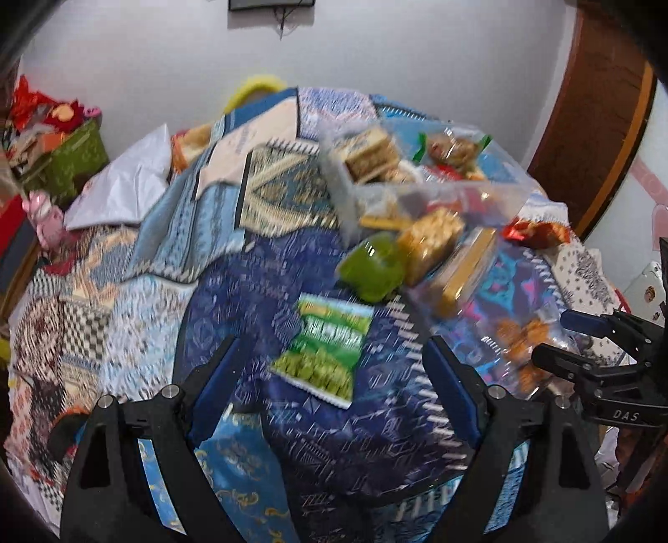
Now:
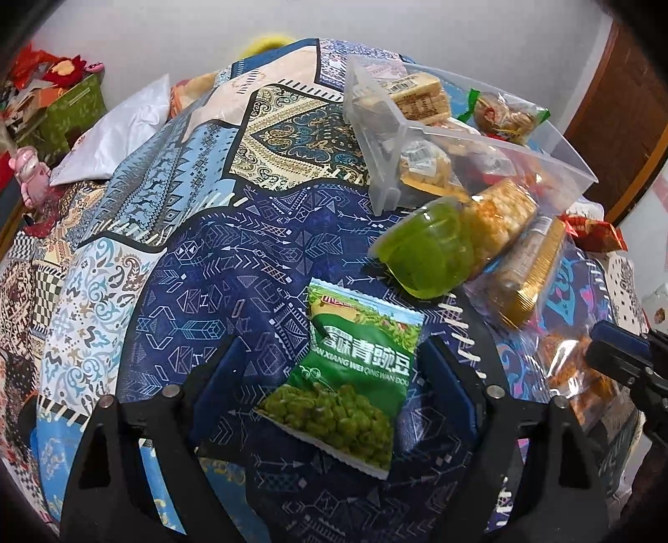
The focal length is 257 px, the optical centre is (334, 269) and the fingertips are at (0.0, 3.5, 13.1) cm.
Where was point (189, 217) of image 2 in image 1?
[213, 259]
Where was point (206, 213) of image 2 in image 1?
[226, 256]
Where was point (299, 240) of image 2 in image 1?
[292, 270]
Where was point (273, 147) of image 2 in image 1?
[269, 201]
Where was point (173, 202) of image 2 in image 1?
[199, 248]
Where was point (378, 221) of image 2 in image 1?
[346, 252]
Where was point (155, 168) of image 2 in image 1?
[176, 220]
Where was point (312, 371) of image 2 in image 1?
[299, 344]
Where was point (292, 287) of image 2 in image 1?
[289, 299]
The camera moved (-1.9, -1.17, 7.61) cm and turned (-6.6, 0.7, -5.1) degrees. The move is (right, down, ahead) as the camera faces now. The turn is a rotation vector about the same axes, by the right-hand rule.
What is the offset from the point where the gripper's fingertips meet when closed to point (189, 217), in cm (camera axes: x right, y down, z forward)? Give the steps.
In image 1: (213, 259)
Lens distortion: too large to triangulate
Depth by eye ≈ 15.5 cm
Right of the camera ≈ -10.1 cm
Down from the camera ≈ -3.6 cm
From the fingertips = (right, down, depth) − fingertips = (-10.1, -3.6, 15.5) − (0.0, 3.5, 13.1) = (-10.1, -7.1, 2.4) cm
Between the fingers? no
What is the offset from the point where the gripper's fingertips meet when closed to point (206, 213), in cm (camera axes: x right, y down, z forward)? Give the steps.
In image 1: (226, 256)
Lens distortion: too large to triangulate
Depth by eye ≈ 14.8 cm
Right of the camera ≈ -8.3 cm
Down from the camera ≈ -3.6 cm
From the fingertips = (right, down, depth) − fingertips = (-8.3, -3.6, 14.8) − (0.0, 3.5, 13.1) = (-8.3, -7.1, 1.7) cm
Between the fingers? no
